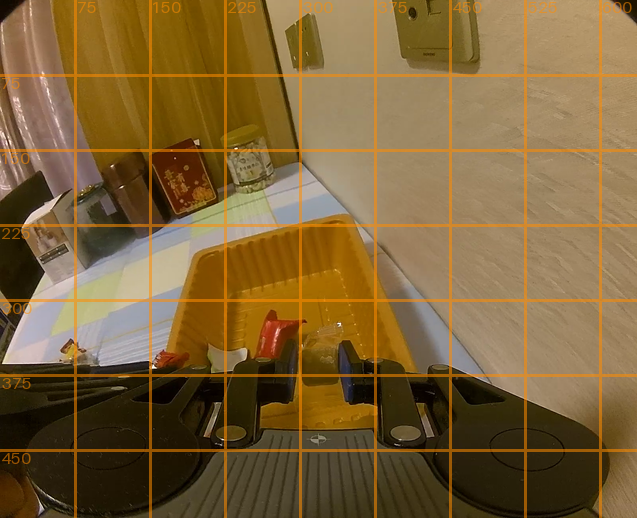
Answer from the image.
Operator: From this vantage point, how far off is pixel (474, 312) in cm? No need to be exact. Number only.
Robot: 24
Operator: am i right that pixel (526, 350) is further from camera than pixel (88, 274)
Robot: no
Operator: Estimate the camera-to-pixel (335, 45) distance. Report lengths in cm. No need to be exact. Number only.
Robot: 30
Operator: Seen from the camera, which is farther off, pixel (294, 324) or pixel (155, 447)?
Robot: pixel (294, 324)
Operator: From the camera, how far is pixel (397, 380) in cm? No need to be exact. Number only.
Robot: 8
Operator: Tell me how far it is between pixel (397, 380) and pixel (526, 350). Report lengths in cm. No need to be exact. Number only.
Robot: 17
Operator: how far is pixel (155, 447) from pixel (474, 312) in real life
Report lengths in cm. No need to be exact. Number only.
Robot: 26
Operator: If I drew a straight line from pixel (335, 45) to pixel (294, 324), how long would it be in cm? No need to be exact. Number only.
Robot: 34
